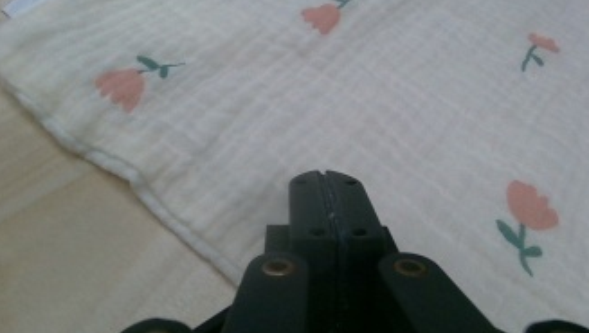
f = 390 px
Locate the cloth and estimate the distance from the camera (cm).
=> (406, 99), 14.1 centimetres
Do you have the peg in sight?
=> No
Judging from the image, how far is the spot at (492, 76) from the spot at (258, 74)?
=> 9.7 centimetres
Work out how far the spot at (319, 238) is from the camera's viewpoint.
=> 7.4 centimetres
